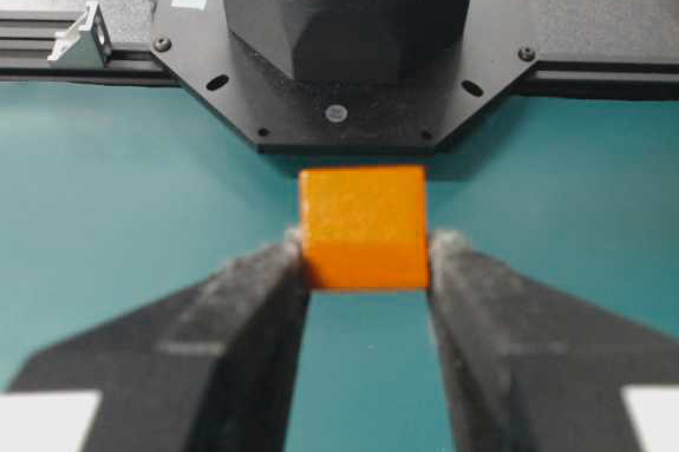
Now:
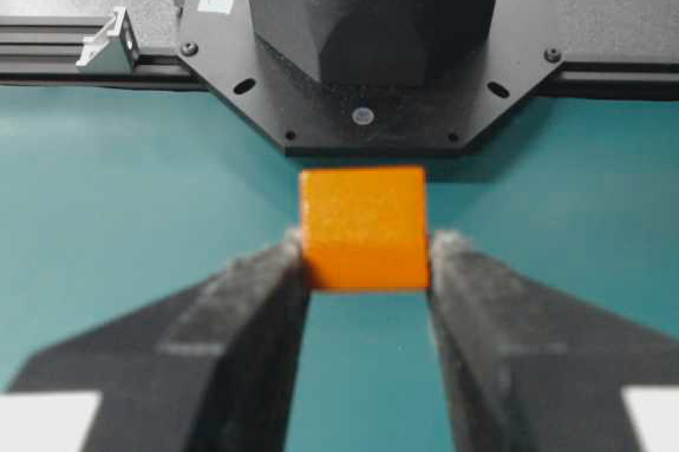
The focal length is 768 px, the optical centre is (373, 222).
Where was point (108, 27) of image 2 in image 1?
[79, 22]
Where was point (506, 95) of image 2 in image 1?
[479, 93]
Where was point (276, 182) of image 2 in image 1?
[249, 179]
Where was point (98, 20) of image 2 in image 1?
[71, 15]
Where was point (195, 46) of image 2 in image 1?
[168, 42]
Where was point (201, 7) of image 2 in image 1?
[175, 3]
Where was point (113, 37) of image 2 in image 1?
[85, 31]
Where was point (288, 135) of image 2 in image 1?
[261, 132]
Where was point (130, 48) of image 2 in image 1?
[102, 44]
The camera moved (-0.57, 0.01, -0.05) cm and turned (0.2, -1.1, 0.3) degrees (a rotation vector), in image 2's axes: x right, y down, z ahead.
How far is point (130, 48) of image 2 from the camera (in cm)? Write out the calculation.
In image 1: (102, 44)
Lens distortion: small
With the camera's turn undone = (102, 44) rotated by (-0.2, 1.1, -0.3) degrees = (118, 49)
Parallax in x = 118 − 130 = -12 px
Pixels from centre = 118 − 373 = -255 px
Depth = (focal length × move right − pixels from centre × move ahead) / parallax = (768 × (-0.57) − (-255) × (-0.05)) / (-12) = (-437.76 − 12.75) / (-12) = -450.51 / (-12) = 37.5 cm
